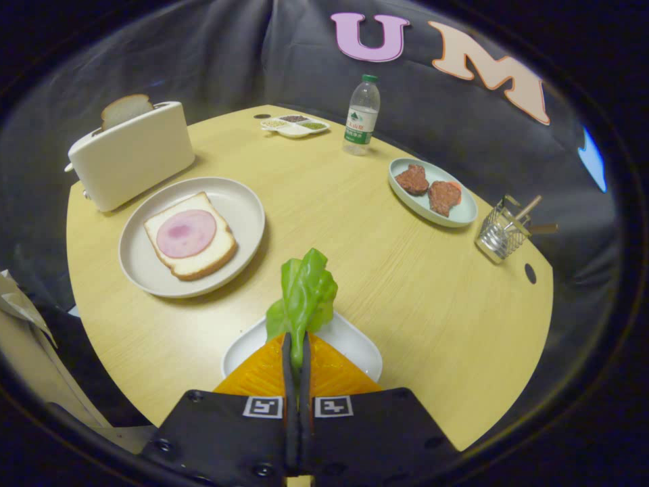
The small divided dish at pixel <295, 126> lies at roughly 507 mm from the camera.
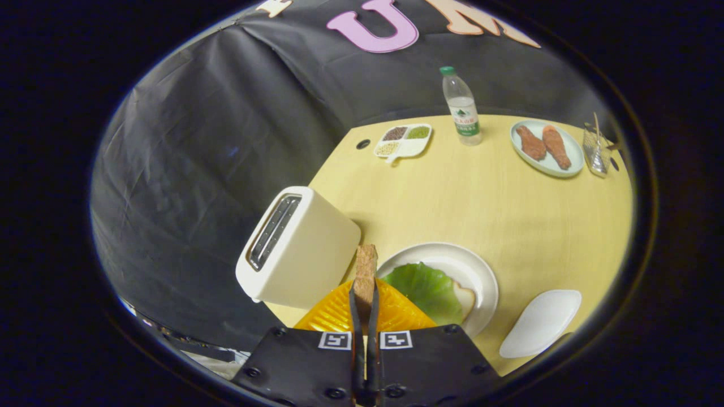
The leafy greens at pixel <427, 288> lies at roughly 223 mm from the camera.
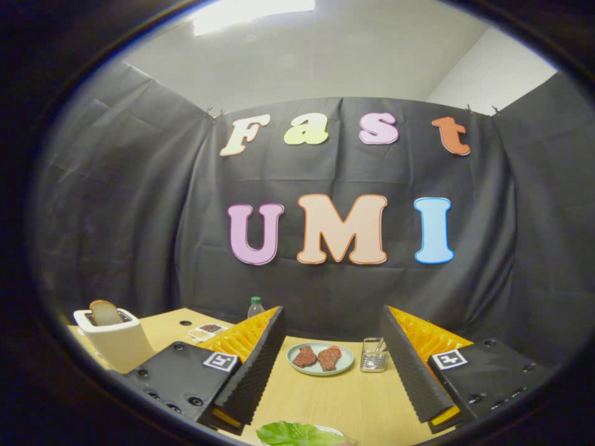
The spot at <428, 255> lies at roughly 668 mm from the camera.
